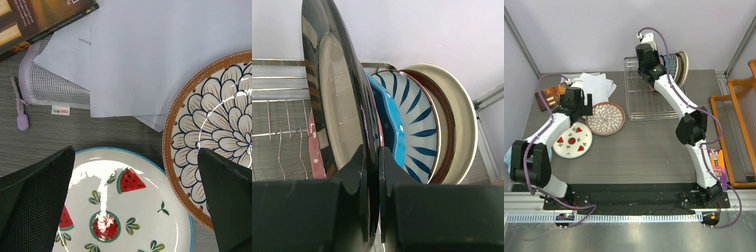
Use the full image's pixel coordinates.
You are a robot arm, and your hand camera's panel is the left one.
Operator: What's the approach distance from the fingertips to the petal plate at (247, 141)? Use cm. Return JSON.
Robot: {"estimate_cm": 5.7}
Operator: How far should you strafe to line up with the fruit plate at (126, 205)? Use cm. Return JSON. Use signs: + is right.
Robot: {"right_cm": -1.7}
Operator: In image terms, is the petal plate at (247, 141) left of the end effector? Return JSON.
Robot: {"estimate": false}
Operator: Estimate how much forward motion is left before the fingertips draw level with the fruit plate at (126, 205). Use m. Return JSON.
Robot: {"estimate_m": 0.008}
